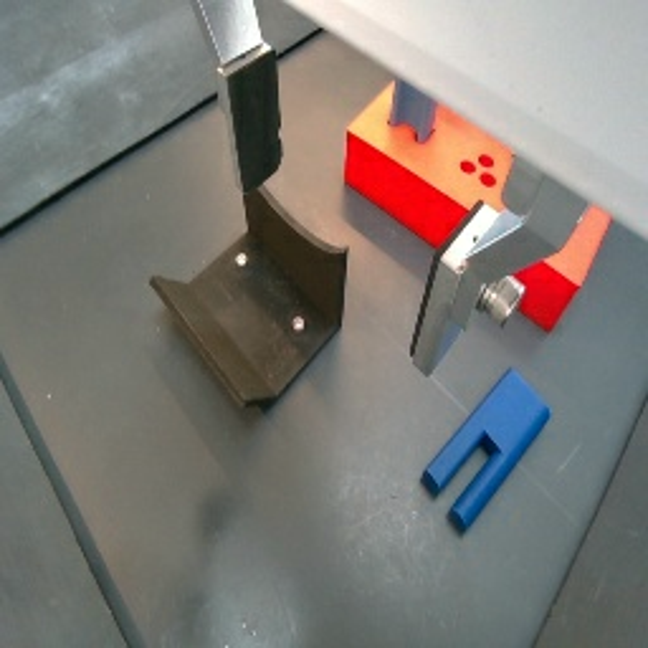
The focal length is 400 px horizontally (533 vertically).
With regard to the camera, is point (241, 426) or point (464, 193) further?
point (464, 193)

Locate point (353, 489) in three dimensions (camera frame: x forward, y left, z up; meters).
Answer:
(0.284, -0.026, -0.090)

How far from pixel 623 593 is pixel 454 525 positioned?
3.75 inches

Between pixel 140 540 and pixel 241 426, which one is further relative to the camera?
pixel 241 426

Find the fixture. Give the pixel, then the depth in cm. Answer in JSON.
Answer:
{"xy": [256, 310], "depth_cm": 34.3}

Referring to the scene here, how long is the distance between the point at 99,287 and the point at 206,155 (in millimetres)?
161

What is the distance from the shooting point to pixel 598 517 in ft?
0.873

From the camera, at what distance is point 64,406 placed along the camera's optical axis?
31.0 cm

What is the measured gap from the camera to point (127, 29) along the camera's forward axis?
43.7 centimetres

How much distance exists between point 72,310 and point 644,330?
507 mm

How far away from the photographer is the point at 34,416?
0.306 metres

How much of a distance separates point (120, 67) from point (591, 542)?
54.1cm

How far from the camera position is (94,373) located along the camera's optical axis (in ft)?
1.060

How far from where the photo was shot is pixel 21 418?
1.001 ft

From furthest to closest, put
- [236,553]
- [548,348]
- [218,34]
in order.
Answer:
[548,348] > [236,553] > [218,34]

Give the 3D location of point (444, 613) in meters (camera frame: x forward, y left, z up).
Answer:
(0.250, -0.082, -0.139)

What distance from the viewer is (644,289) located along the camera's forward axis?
1.196ft

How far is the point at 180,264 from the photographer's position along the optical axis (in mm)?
374
